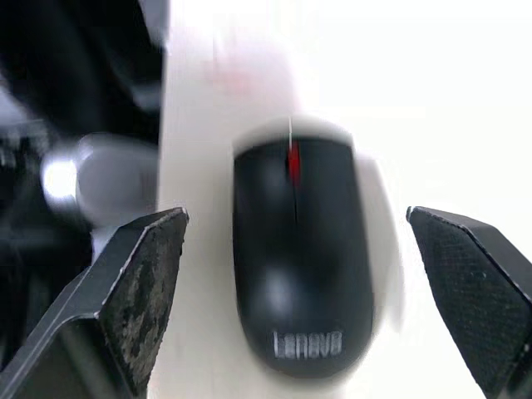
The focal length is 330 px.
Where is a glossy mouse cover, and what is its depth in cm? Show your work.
Position in the image: (305, 315)
Endpoints: (292, 134), (311, 378)
Apparent span = sqrt((311 - 292)^2 + (378 - 134)^2) = 245 px
Actual span ≈ 9.8 cm
Distance = focal length * actual span / apparent span = 330 * 9.8 / 245 = 13.2 cm
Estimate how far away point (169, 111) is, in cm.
18.4
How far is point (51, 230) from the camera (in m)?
0.288
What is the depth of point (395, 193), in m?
0.155
